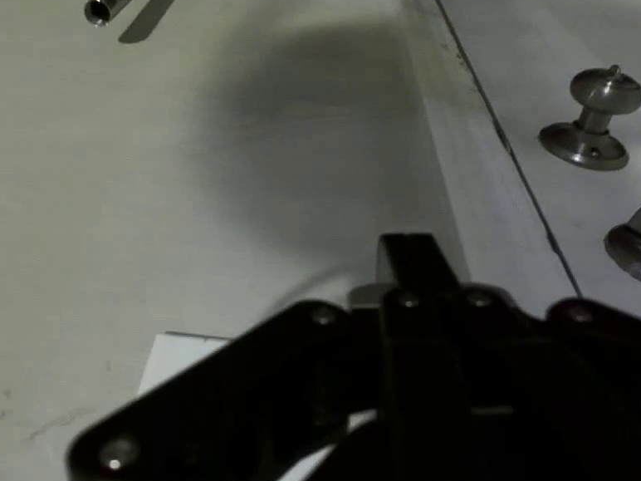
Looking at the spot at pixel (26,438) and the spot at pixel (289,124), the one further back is the spot at pixel (289,124).
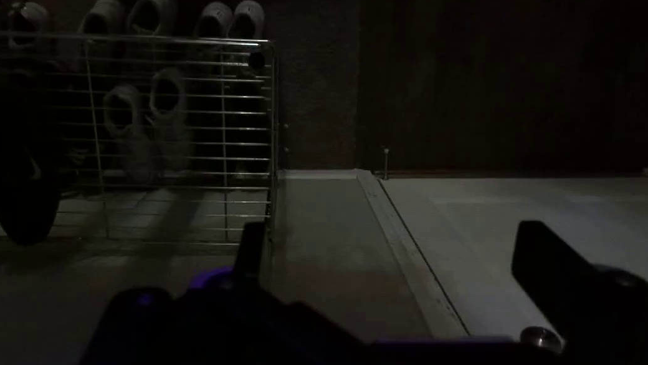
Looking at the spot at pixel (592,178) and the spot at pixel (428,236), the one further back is the spot at pixel (592,178).
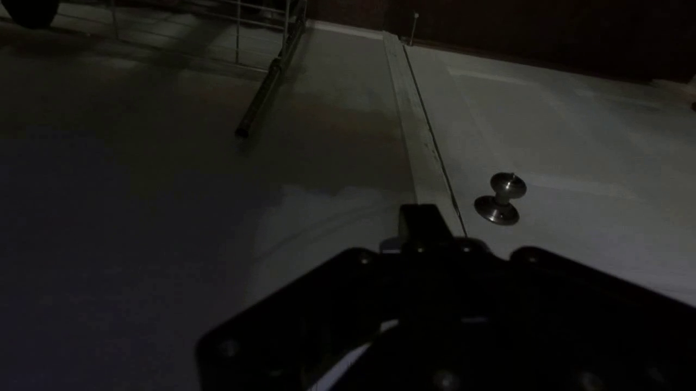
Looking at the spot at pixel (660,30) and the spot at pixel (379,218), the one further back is the spot at pixel (660,30).
